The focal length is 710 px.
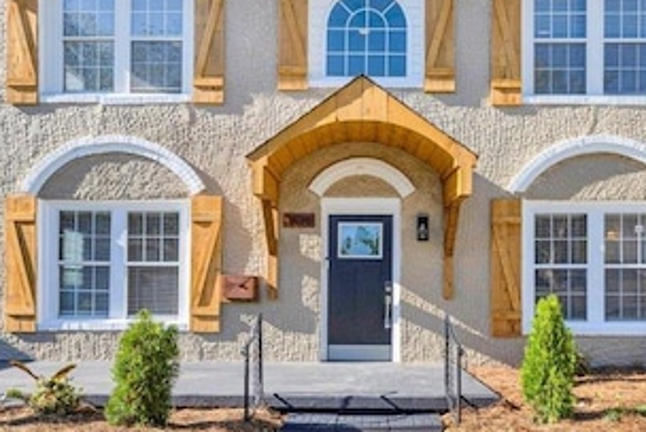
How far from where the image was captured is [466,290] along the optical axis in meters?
10.3

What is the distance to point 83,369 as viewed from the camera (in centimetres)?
995

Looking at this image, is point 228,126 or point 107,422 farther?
point 228,126

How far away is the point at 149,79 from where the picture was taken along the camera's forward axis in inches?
432

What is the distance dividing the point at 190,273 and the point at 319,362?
7.60 ft

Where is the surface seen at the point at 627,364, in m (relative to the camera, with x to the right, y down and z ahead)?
(4.50, 2.19, 10.23)

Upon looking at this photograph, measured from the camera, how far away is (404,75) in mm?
10719

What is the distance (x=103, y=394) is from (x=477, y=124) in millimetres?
6333

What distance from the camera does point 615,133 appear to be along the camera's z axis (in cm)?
1045

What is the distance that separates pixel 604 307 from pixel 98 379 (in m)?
7.23

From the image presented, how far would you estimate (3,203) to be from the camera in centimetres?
1074

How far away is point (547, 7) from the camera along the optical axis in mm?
10773

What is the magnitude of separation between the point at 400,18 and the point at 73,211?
5.72 m

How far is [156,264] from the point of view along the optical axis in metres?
10.7

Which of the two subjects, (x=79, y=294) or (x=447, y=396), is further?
(x=79, y=294)

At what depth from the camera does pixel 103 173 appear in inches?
422

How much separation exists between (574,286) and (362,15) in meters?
5.15

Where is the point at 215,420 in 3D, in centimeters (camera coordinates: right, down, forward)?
(-107, 205, 707)

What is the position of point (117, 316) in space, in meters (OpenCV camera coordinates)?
(-3.04, 1.50, 10.64)

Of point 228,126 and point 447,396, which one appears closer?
point 447,396

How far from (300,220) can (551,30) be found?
15.5ft
